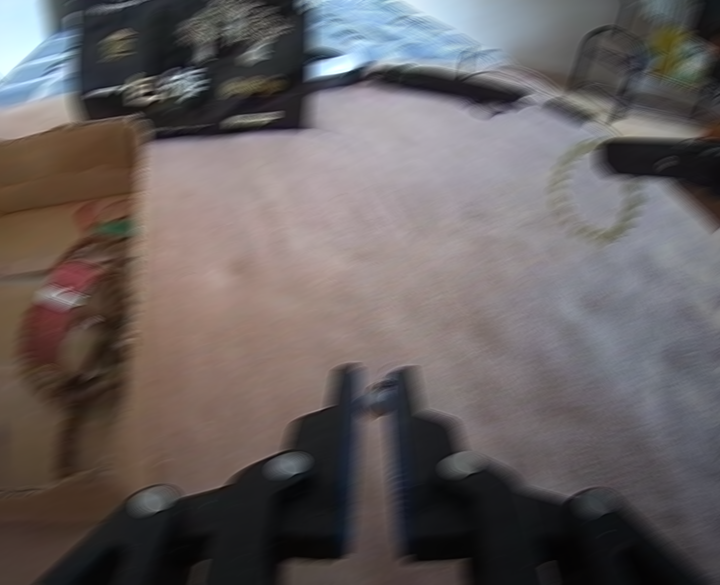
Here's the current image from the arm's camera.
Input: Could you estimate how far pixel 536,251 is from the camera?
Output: roughly 316 mm
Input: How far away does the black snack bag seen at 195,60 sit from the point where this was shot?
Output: roughly 345 mm
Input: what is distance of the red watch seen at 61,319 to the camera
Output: roughly 154 mm
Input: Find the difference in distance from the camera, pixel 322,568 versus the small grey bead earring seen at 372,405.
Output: roughly 31 mm
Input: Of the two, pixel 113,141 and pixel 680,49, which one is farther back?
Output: pixel 680,49
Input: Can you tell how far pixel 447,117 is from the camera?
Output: roughly 484 mm
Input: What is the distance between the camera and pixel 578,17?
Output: roughly 1693 mm
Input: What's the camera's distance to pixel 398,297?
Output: roughly 267 mm
